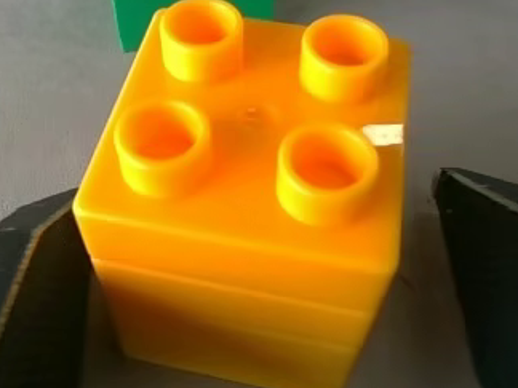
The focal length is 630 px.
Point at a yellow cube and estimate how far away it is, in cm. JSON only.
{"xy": [251, 211], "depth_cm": 6.9}
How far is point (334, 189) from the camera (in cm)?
7.3
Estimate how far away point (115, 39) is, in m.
0.132
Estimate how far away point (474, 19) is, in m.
0.134
